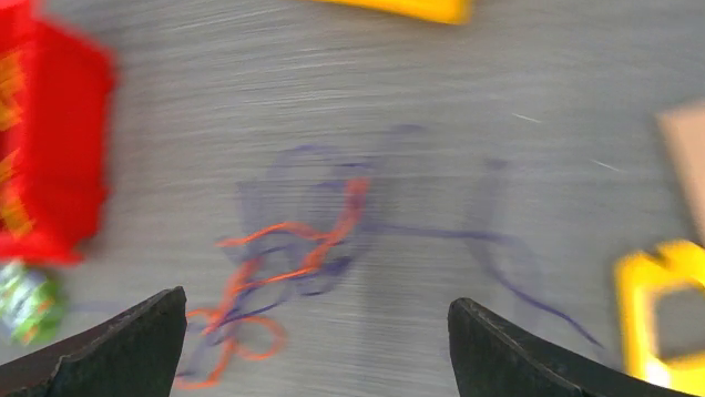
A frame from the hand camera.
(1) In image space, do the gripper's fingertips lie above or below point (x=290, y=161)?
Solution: The gripper's fingertips appear below point (x=290, y=161) in the picture.
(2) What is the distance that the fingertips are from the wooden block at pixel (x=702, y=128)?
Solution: 20.8 centimeters, roughly.
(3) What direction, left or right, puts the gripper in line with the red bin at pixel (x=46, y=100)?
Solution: It's left for the red bin at pixel (x=46, y=100).
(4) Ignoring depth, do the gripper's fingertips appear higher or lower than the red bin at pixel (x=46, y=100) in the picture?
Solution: In the picture, the gripper's fingertips appear lower than the red bin at pixel (x=46, y=100).
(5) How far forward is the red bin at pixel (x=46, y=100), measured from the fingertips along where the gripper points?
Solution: Roughly 20.0 centimeters ahead of the tips.
